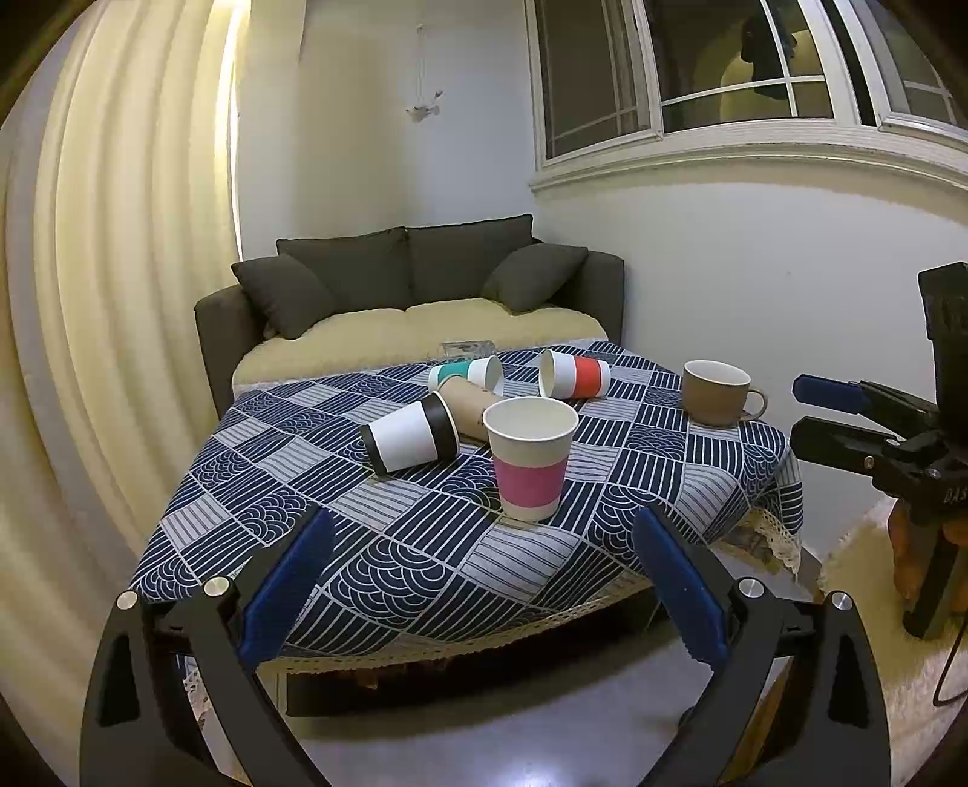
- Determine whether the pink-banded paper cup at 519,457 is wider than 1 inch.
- Yes.
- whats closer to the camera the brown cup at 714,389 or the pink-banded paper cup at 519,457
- The pink-banded paper cup.
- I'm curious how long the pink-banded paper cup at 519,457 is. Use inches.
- About 4.1 inches.
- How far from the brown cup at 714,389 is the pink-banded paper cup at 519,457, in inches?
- About 11.9 inches.
